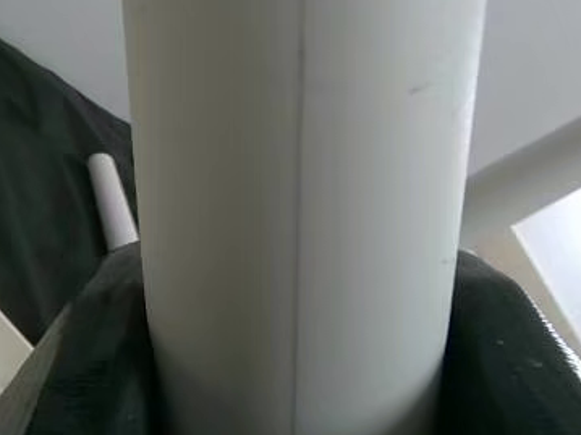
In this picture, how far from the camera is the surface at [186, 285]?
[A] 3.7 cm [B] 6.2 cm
B
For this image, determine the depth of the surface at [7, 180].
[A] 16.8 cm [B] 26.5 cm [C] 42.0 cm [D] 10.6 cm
C
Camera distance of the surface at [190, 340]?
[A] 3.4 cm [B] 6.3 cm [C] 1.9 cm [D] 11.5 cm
B
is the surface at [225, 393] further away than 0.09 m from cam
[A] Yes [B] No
B
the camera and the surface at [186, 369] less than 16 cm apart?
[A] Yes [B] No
A
